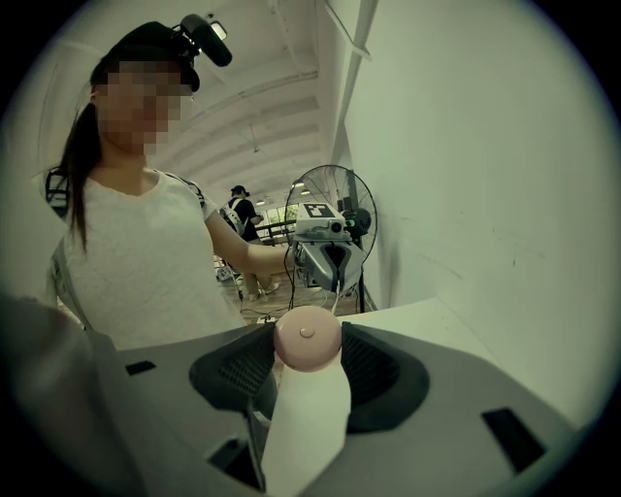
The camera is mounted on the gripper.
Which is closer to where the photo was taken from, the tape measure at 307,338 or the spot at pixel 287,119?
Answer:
The tape measure at 307,338.
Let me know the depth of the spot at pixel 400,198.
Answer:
0.67 metres.
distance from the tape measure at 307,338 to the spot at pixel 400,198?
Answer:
0.82 metres.
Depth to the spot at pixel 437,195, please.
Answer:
0.41 metres.
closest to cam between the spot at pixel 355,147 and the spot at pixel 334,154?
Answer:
The spot at pixel 355,147.
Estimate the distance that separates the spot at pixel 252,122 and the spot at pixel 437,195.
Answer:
3.64 metres.
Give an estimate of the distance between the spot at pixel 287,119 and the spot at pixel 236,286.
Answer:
3.68 metres.
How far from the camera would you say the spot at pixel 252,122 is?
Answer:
2.41 metres.
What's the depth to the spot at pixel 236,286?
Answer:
2.72 metres.
